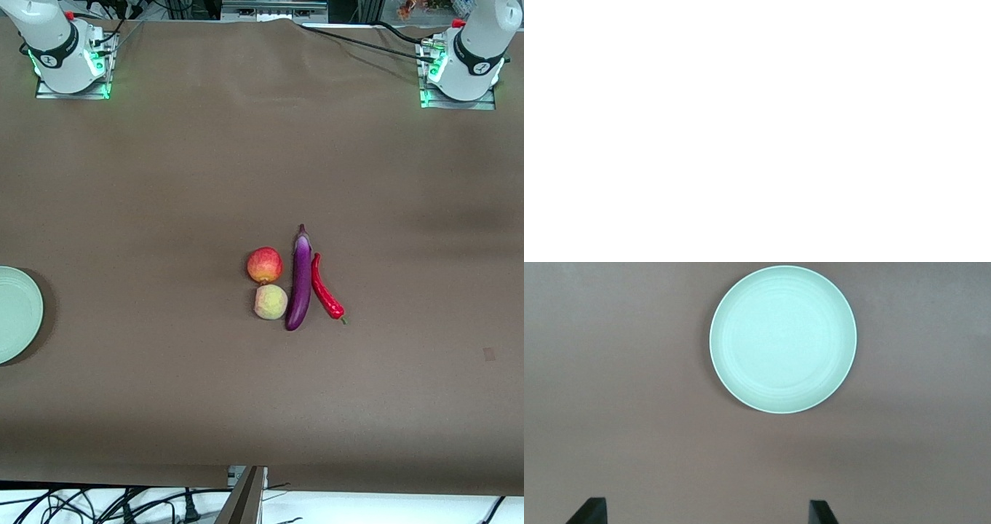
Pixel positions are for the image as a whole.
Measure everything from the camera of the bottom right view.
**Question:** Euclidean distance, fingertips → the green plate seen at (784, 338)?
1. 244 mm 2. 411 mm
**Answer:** 2. 411 mm

